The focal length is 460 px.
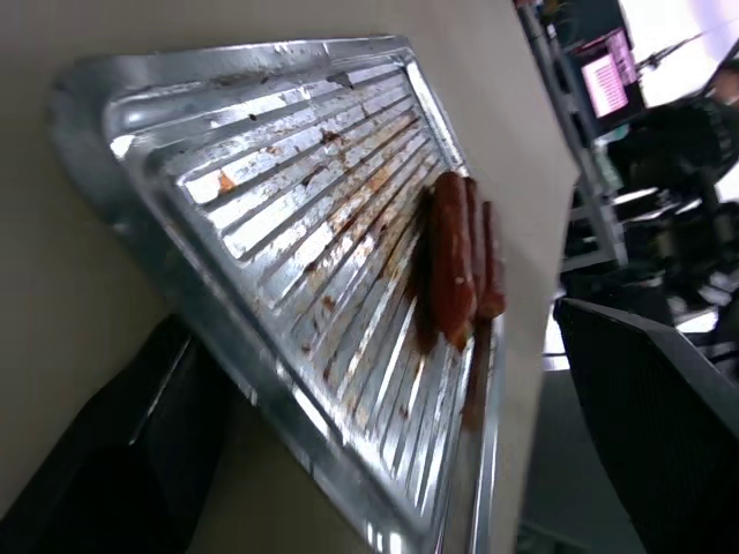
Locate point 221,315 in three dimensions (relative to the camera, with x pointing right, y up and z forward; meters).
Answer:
(-0.023, -0.006, 0.072)

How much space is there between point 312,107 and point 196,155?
6.2cm

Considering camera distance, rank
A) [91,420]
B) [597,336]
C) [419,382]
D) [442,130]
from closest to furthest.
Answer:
[91,420] → [597,336] → [419,382] → [442,130]

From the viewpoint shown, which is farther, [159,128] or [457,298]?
[457,298]

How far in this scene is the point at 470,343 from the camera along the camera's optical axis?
0.574 feet

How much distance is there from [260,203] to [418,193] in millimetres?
104

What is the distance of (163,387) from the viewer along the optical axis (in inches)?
2.47

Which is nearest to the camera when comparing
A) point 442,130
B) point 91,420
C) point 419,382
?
point 91,420

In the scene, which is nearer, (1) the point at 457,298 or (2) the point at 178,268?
(2) the point at 178,268

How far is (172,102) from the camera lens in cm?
8.5

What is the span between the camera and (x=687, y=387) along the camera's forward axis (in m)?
0.062

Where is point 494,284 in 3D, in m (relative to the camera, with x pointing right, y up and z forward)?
(0.049, -0.002, 0.179)

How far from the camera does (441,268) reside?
15.1 cm

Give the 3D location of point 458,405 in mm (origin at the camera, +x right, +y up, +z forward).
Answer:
(30, -43, 155)

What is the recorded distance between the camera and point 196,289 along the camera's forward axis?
0.071 meters

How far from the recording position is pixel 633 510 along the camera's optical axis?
71 mm

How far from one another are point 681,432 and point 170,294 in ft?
0.253

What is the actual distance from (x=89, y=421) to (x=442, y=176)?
16.4 centimetres

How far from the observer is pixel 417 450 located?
4.89 inches

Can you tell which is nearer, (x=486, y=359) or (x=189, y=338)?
(x=189, y=338)

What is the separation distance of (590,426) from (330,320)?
0.196 feet

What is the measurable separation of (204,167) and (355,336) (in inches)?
2.18

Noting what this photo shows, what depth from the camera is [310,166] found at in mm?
127
